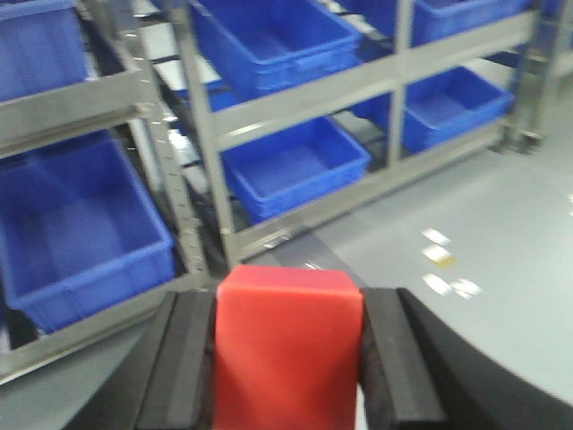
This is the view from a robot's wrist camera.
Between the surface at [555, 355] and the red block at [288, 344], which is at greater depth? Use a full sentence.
As for the surface at [555, 355] and the red block at [288, 344], the farther away is the surface at [555, 355].
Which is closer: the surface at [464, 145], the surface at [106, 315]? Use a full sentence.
Comparing the surface at [464, 145] and the surface at [106, 315], the smaller distance from the camera belongs to the surface at [106, 315].
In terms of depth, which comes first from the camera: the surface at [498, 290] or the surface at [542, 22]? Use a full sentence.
Weighing the surface at [498, 290] against the surface at [542, 22] for camera distance, the nearer is the surface at [498, 290].
